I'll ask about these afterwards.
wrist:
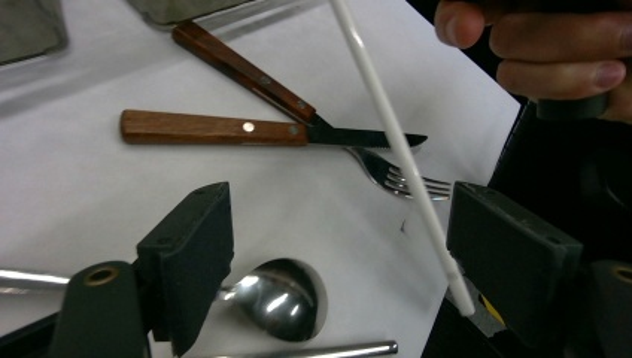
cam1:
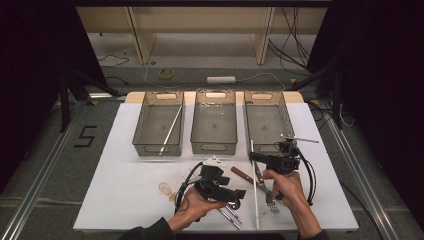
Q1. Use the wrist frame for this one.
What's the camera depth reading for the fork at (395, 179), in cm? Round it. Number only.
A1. 22

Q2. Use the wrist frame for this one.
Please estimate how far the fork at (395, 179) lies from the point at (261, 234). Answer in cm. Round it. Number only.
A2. 10

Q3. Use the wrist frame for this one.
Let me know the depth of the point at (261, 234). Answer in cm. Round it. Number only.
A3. 17

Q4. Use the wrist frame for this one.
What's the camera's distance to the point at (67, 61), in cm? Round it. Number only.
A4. 16

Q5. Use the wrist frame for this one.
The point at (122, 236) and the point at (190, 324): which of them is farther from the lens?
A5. point at (122, 236)

